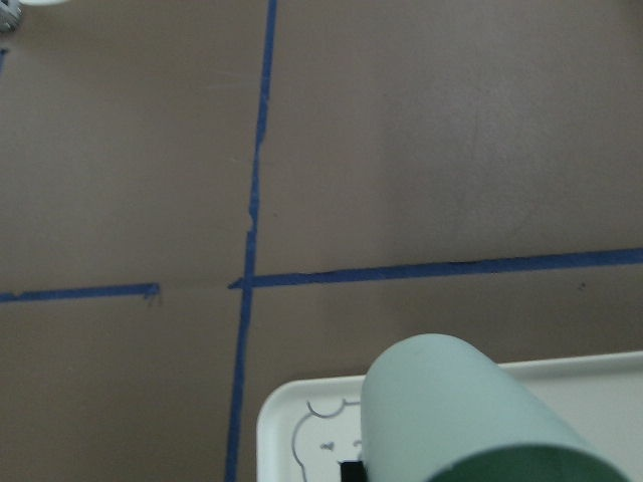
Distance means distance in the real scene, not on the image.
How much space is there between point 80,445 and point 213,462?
130 millimetres

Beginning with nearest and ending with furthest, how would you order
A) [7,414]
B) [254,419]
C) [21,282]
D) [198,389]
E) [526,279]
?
[526,279] < [254,419] < [198,389] < [7,414] < [21,282]

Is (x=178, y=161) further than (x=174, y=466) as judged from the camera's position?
Yes

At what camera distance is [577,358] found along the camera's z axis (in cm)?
28.3

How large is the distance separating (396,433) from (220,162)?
0.339m

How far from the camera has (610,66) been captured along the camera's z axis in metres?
0.338

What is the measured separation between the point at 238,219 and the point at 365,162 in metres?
0.120

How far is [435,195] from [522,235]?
68 mm

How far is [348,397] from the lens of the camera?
1.068ft

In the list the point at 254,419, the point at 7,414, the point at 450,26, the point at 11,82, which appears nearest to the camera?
the point at 254,419

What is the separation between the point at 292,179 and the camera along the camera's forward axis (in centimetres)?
39.8

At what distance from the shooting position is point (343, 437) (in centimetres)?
31.9

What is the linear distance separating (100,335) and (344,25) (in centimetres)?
36.0

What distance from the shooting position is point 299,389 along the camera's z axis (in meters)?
0.334

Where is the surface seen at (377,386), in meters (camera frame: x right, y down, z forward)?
(0.021, 0.057, 0.180)

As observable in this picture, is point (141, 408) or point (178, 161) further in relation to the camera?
point (178, 161)

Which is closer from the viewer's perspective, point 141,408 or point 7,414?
point 141,408

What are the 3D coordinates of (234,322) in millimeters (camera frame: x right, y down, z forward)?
(-71, 67, 375)

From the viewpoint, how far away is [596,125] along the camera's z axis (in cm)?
32.8

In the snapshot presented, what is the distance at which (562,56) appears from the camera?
35.2 centimetres

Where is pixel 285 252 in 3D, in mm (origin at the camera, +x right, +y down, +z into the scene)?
(-30, 11, 379)

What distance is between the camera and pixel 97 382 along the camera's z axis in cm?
40.3

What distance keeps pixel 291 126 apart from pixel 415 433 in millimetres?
327
